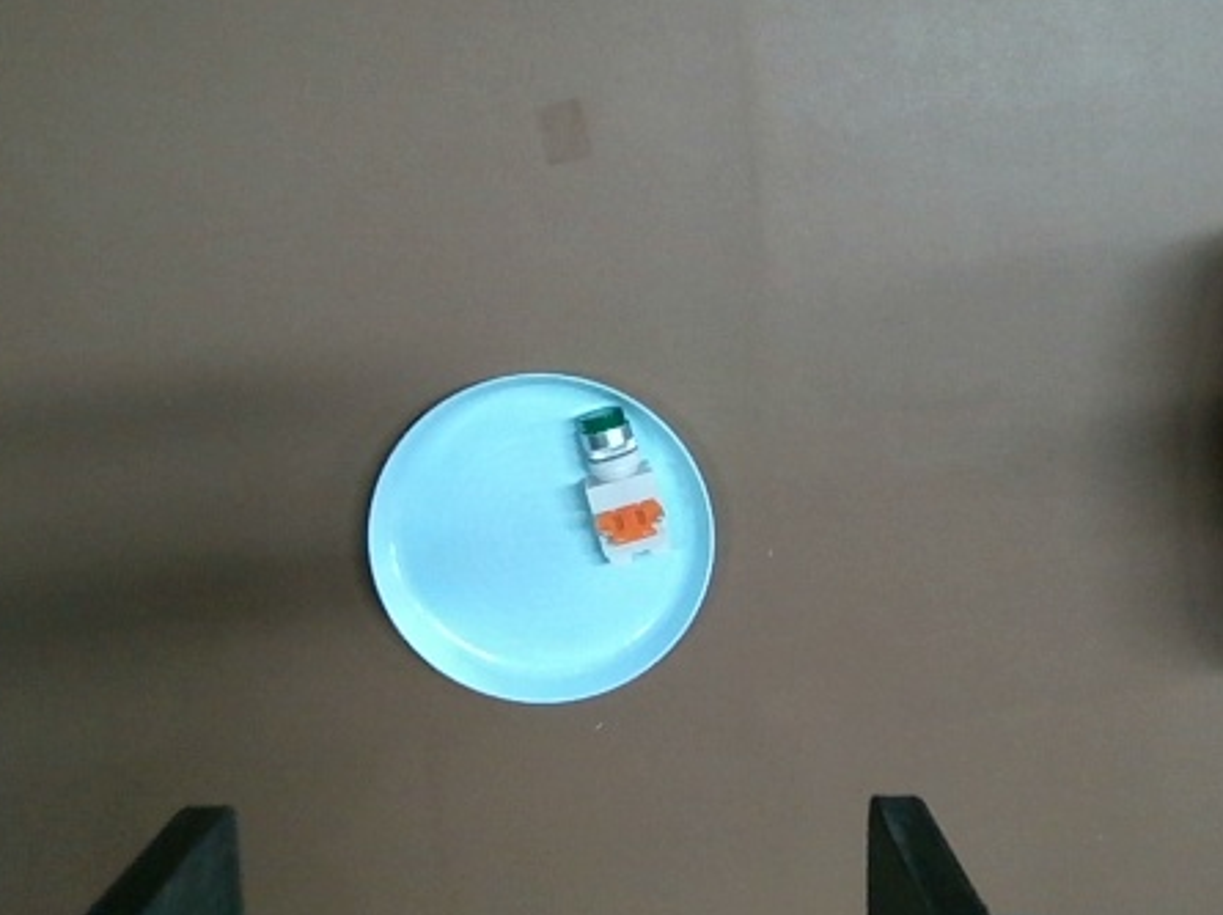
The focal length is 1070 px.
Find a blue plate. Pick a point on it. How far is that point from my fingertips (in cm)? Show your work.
Where the fingertips would meet: at (560, 824), depth ~ 16.4 cm
Blue plate: at (498, 586), depth ~ 58.6 cm
Forward = object depth - fingertip depth = 58.6 - 16.4 = 42.2 cm
Right of the fingertips ~ -6.0 cm
Down from the fingertips ~ 2.8 cm
Total distance = sqrt(forward**2 + right**2 + down**2) = sqrt(42.2**2 + (-6.0)**2 + 2.8**2) = 42.7 cm
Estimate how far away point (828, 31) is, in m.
0.54
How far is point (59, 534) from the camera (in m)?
0.57
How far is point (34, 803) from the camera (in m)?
0.61
